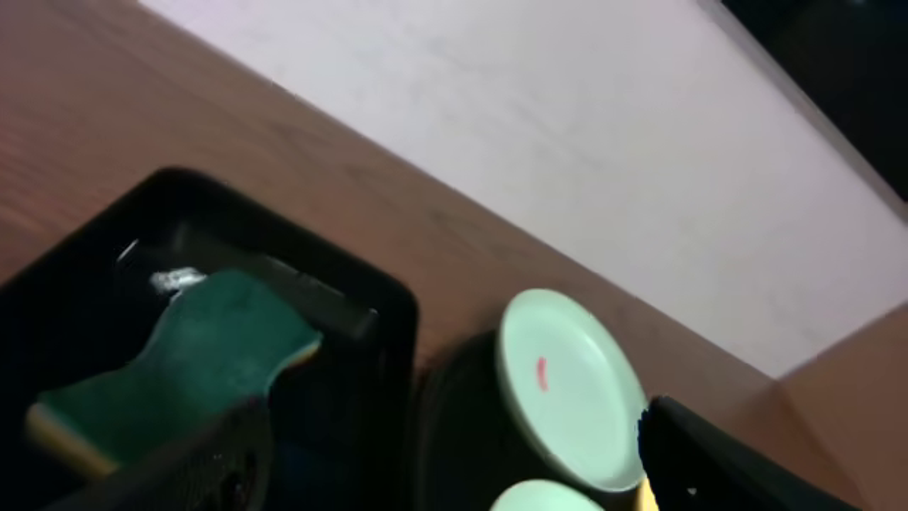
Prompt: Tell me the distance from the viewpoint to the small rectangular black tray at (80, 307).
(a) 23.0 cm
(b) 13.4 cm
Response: a

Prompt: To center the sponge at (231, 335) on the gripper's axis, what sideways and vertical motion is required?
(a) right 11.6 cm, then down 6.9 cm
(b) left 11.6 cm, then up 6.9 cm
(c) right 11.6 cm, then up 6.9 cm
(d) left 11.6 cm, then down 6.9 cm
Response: d

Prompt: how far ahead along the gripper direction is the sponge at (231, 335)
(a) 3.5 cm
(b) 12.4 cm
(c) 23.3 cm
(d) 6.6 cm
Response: b

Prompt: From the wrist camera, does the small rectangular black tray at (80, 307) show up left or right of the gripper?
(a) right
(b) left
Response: b

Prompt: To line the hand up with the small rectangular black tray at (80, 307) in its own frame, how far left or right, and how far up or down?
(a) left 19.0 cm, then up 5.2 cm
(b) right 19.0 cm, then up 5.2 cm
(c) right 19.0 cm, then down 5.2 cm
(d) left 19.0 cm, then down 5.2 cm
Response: d

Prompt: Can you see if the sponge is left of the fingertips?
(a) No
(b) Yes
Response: b

